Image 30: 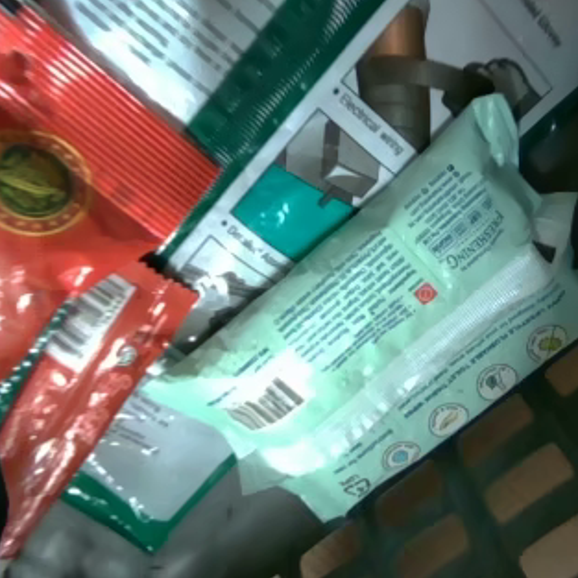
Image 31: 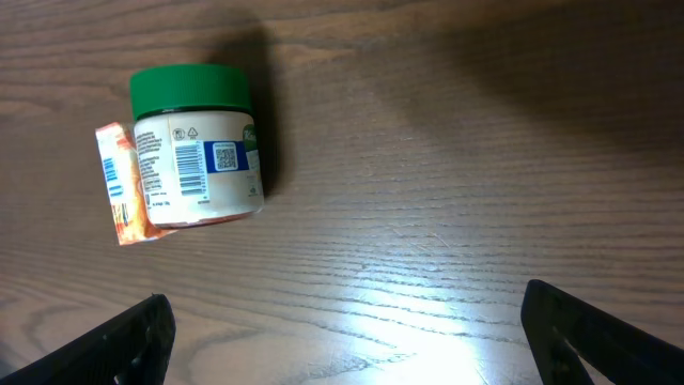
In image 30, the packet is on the right.
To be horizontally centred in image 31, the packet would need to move right.
